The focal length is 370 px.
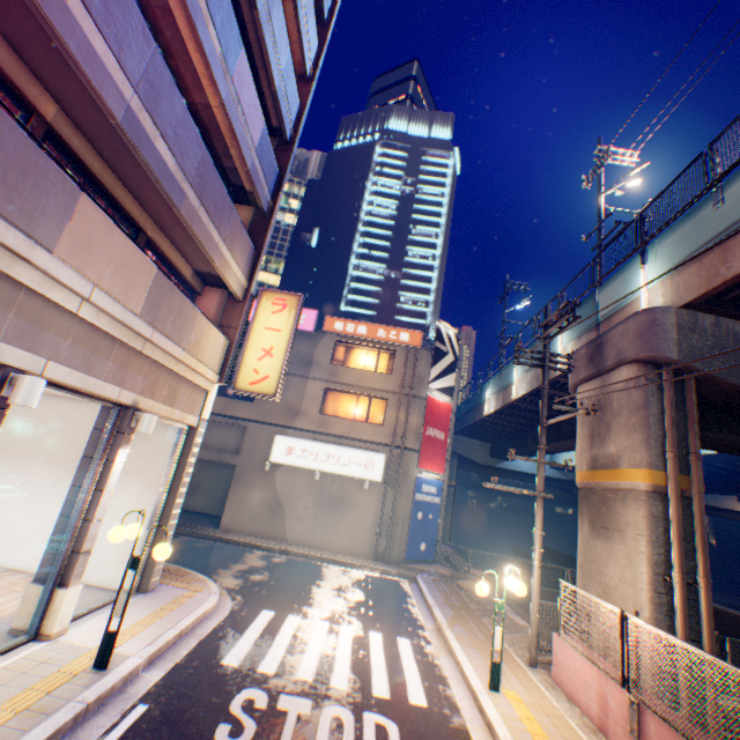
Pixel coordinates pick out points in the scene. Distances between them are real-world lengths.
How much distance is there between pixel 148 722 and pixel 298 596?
272 inches

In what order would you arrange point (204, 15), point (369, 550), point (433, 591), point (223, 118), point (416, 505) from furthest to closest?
point (416, 505) > point (369, 550) > point (433, 591) > point (223, 118) > point (204, 15)

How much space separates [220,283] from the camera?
38.1 feet

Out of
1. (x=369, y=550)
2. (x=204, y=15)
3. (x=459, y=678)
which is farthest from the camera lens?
(x=369, y=550)

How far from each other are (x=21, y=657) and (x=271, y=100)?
49.6 ft

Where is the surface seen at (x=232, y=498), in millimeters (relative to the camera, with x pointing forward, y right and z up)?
(19547, -7238, -6811)

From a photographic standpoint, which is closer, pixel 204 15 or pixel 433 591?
pixel 204 15

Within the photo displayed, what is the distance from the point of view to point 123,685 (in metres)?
5.96

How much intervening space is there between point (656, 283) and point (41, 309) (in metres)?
14.1

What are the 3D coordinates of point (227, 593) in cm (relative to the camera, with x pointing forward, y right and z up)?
(1086, -419, -657)

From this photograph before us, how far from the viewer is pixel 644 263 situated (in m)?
11.2

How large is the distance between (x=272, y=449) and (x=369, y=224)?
46.5 meters

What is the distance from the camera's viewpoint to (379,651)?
8977 mm

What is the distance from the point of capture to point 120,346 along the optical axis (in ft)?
23.0

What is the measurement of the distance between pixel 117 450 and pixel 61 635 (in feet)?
10.9

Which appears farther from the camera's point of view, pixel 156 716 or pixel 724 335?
pixel 724 335

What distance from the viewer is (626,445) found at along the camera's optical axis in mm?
9594

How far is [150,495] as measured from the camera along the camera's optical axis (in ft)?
32.5

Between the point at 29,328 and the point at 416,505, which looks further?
the point at 416,505

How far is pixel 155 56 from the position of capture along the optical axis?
20.8ft

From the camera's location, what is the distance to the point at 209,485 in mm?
23984

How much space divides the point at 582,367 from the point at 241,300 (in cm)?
1127

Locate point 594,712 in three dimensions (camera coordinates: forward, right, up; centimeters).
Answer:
(703, 427, -651)
